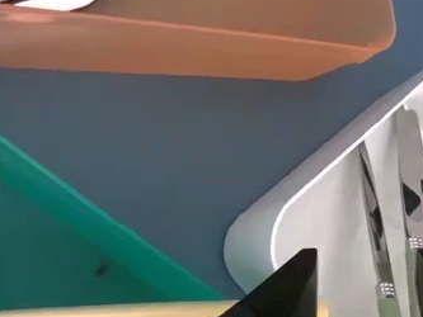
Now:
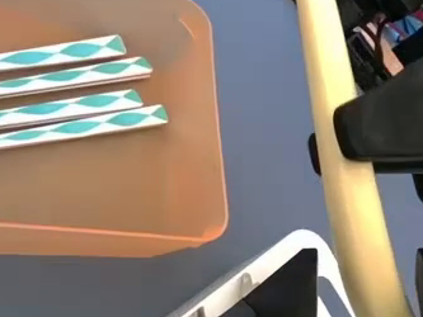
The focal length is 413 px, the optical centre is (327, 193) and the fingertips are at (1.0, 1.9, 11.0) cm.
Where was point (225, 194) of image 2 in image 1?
[391, 2]
